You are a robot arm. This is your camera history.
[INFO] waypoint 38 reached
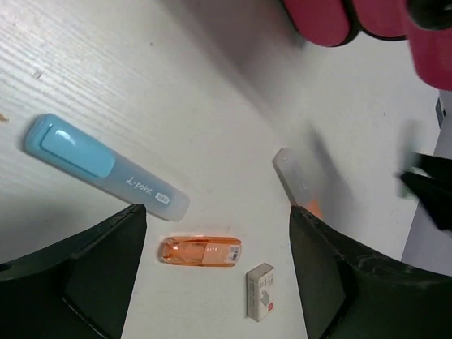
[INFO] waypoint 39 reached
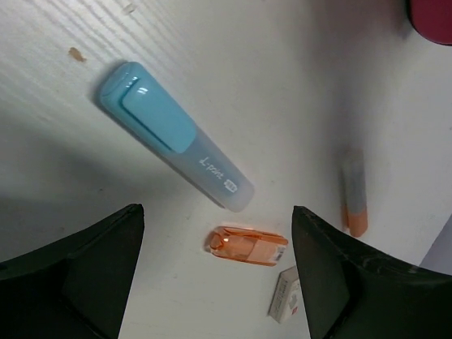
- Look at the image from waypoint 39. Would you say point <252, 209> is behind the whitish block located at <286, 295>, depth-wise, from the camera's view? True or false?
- False
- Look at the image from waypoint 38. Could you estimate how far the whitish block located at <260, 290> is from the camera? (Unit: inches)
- The whitish block located at <260, 290> lies at roughly 12.9 inches from the camera.
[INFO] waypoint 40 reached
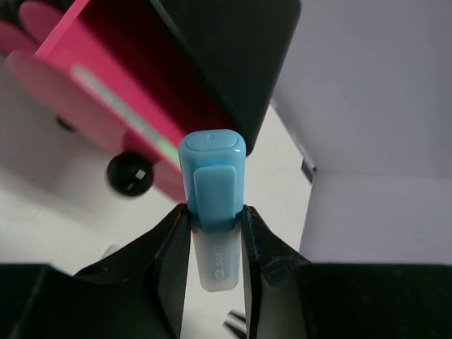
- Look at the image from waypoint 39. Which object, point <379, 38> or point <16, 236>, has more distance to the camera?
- Of the pair point <379, 38> and point <16, 236>, the one farther out is point <379, 38>.
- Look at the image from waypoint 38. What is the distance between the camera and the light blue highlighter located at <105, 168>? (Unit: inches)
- The light blue highlighter located at <105, 168> has a depth from the camera of 7.5 inches.
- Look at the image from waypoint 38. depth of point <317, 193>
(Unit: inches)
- The range from the camera to point <317, 193> is 16.2 inches.
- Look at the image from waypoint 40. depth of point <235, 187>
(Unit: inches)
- Point <235, 187> sits 4.8 inches from the camera.
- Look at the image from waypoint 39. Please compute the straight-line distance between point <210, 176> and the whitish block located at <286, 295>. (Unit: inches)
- distance from point <210, 176> to the whitish block located at <286, 295> is roughly 7.2 inches
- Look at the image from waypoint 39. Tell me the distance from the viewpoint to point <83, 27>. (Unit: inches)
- The depth of point <83, 27> is 4.9 inches.
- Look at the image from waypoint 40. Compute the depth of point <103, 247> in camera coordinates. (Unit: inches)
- From the look of it, point <103, 247> is 14.5 inches from the camera.
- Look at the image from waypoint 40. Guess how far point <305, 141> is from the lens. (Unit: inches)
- From where the picture was taken, point <305, 141> is about 34.7 inches away.
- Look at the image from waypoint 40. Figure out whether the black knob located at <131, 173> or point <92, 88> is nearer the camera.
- Of the two, point <92, 88> and the black knob located at <131, 173>, the one nearest the camera is point <92, 88>.
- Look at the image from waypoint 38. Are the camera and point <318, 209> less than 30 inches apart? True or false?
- True
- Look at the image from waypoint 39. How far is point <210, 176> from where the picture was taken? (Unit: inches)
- The range from the camera to point <210, 176> is 7.1 inches.
